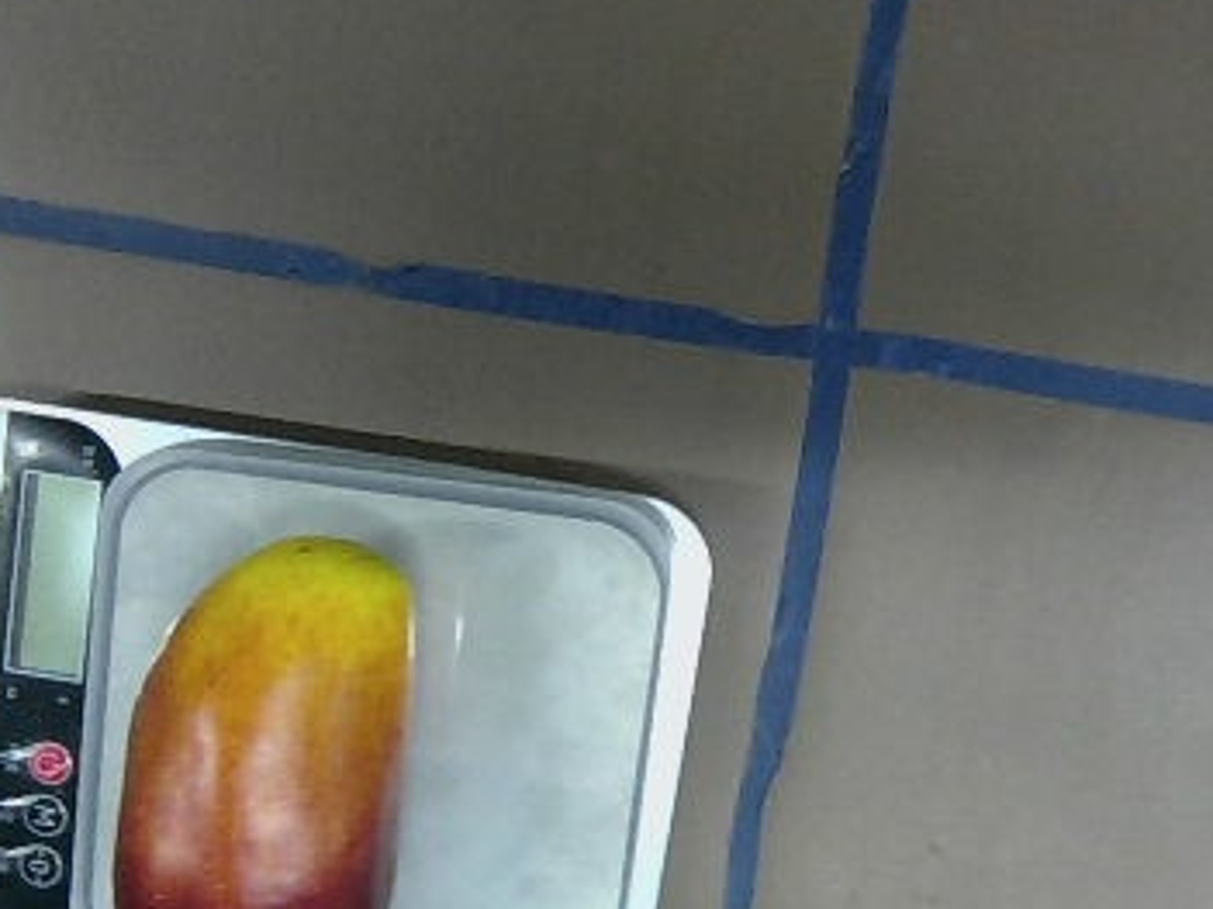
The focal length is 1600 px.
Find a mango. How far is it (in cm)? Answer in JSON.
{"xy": [271, 703], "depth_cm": 36.2}
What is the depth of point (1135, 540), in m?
0.44
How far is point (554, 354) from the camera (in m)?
0.44
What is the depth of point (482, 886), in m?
0.42
